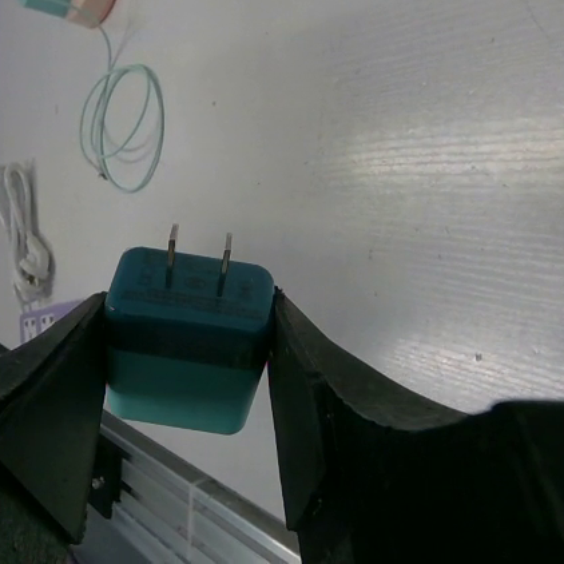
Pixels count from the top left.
Can you estimate how wide the teal plug located at (189, 316) actually is? Round it.
=> 4 cm
